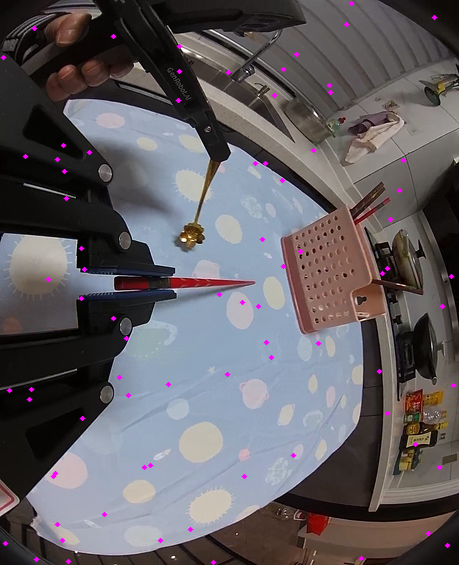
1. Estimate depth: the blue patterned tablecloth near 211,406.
21.3 cm
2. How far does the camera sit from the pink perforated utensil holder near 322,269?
32.4 cm
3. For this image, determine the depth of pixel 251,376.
25.9 cm
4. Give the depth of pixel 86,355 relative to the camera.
5.3 cm
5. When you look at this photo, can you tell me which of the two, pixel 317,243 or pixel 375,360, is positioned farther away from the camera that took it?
pixel 375,360
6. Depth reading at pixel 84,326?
6.1 cm
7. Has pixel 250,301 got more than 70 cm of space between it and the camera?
no
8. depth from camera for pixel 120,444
14.4 cm
